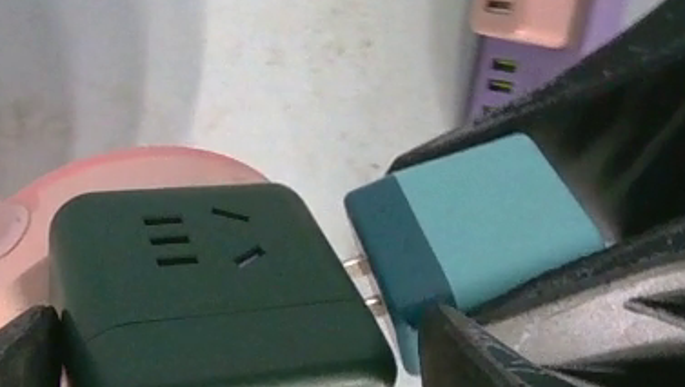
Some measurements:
Between pixel column 391, row 384 and pixel column 447, row 193, what's closest to the camera?
Answer:
pixel column 391, row 384
the camera and pixel column 157, row 37 less than 13 cm apart?
Answer:
no
what depth is pixel column 291, row 169 at
(in cm) Number only.
Answer:
31.3
